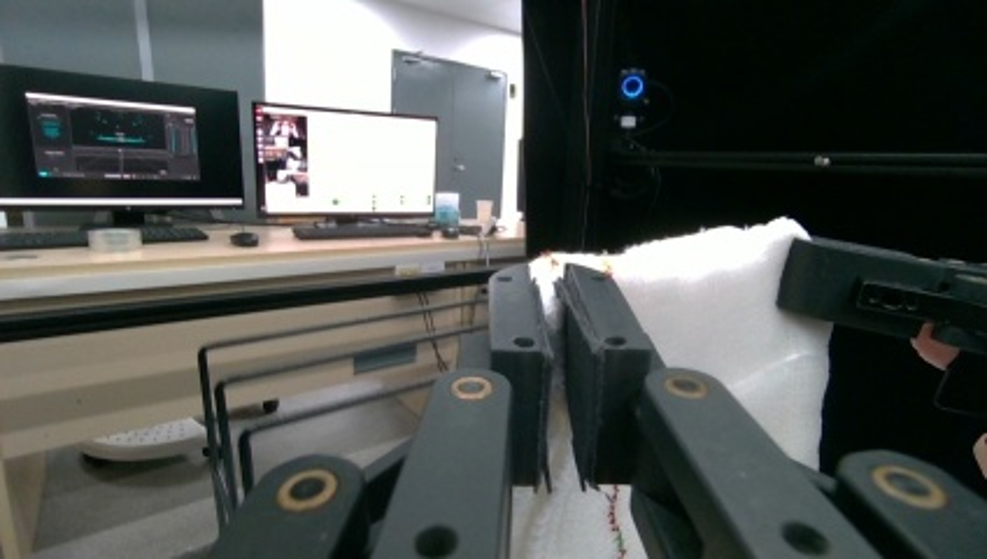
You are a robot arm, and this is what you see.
Side to side, the width of the monitor at column 343, row 161 is about 0.36 m.
Along the camera's viewing axis, the monitor at column 343, row 161 is 1.68 m out.
Judging from the image, the monitor at column 343, row 161 is about 0.60 m long.
